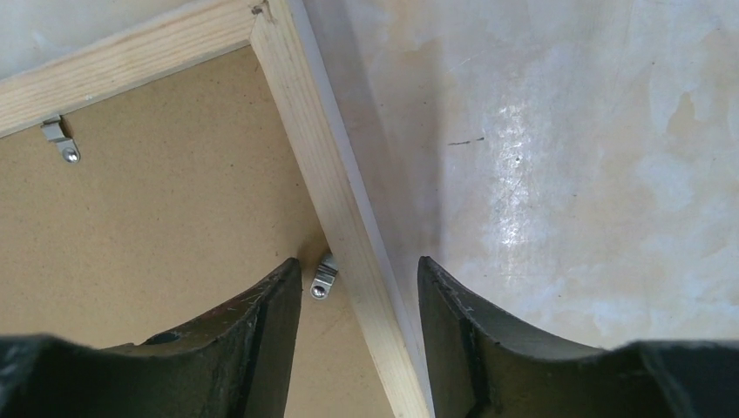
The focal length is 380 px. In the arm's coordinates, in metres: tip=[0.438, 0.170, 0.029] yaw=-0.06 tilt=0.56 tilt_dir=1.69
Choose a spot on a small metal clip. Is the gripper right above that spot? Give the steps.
Small metal clip: at (327, 272)
Spot straight below the gripper: (359, 263)
Gap right in the picture ~ -0.014 m
Gap up in the picture ~ -0.006 m
Picture right, in the arm's axes = (cos(yaw), sin(yaw)) = (cos(-0.06), sin(-0.06)) = (0.998, -0.060)
Picture up, in the arm's axes = (-sin(yaw), cos(yaw)) = (0.060, 0.998)
Move = gap right * picture right + gap up * picture up = -0.014 * (0.998, -0.060) + (-0.006) * (0.060, 0.998) = (-0.014, -0.005) m
Target = tip + move = (0.438, 0.170) + (-0.014, -0.005) = (0.424, 0.165) m
Length of the move = sqrt((-0.014)**2 + (-0.005)**2) = 0.015 m
Lined up (within 0.02 m)? 0.015 < 0.02, so yes
